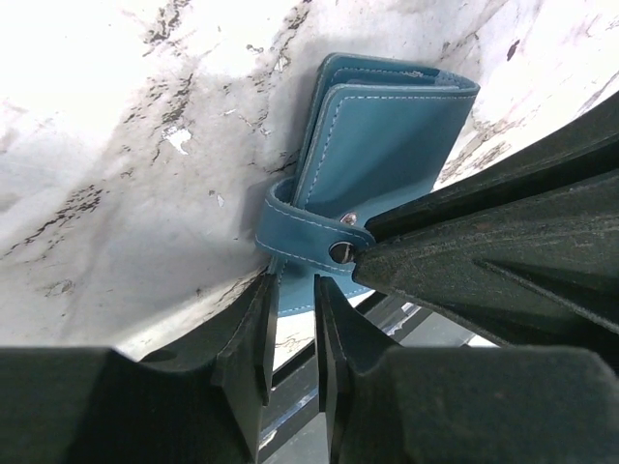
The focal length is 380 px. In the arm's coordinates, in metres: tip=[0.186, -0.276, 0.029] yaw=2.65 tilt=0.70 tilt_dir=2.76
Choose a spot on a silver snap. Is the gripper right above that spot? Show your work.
Silver snap: at (342, 250)
Where the gripper would land: (293, 282)
Offset right in the image ≈ 0.010 m
Offset up in the image ≈ 0.027 m
Image right, in the arm's axes = (cos(yaw), sin(yaw)) = (cos(2.65), sin(2.65)) = (-0.882, 0.472)
Image up, in the arm's axes = (-sin(yaw), cos(yaw)) = (-0.472, -0.882)
Move = offset right × image right + offset up × image up = 0.010 × (-0.882, 0.472) + 0.027 × (-0.472, -0.882) = (-0.022, -0.019) m
New position = tip + move = (0.186, -0.276) + (-0.022, -0.019) = (0.164, -0.295) m
Length of the move = √((-0.022)² + (-0.019)²) = 0.029 m
Lined up (within 0.02 m)? 0.029 ≥ 0.02, so no
